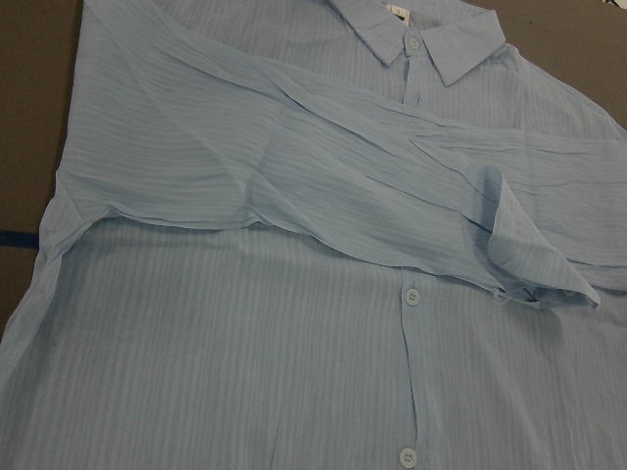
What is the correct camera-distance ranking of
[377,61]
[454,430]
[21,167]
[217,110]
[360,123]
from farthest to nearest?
1. [377,61]
2. [360,123]
3. [217,110]
4. [454,430]
5. [21,167]

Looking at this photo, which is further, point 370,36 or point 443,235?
point 370,36

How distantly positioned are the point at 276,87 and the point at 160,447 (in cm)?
27.6

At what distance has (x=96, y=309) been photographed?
278 millimetres

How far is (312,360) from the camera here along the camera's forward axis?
1.009ft

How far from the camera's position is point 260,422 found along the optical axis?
0.932 feet

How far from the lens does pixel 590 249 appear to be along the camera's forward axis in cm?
41.8

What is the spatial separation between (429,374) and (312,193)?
0.522 ft

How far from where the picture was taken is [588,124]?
483 mm

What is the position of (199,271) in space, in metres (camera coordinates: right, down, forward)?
(-0.077, 0.023, 0.305)

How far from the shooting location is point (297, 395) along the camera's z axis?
0.974 feet

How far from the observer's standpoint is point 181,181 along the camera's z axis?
1.053ft

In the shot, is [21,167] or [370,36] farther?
[370,36]

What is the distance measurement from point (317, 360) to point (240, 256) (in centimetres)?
8.9

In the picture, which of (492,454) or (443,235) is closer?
(492,454)

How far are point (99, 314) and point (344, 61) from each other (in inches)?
11.49

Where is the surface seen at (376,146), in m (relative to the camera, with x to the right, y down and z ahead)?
(0.053, -0.077, 0.386)

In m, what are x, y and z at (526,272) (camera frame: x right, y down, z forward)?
(0.168, 0.028, 0.360)

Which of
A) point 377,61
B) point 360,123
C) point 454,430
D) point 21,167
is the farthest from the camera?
point 377,61

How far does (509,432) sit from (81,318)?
0.30 metres

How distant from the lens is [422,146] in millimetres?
402

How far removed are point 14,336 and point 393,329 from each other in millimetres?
240

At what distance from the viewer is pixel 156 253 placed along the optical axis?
0.30 m
